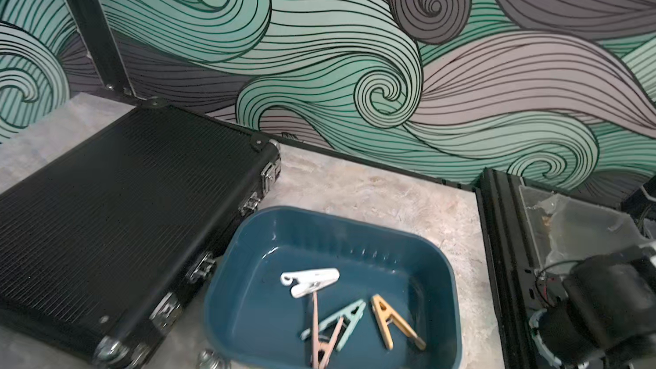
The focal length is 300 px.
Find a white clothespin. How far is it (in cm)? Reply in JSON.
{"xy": [313, 279], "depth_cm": 34.7}
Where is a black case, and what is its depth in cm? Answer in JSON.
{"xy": [79, 259], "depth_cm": 27.0}
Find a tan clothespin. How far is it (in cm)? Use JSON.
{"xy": [386, 315], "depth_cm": 34.3}
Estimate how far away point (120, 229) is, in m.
0.295
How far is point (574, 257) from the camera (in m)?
0.466
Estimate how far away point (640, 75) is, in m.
0.442
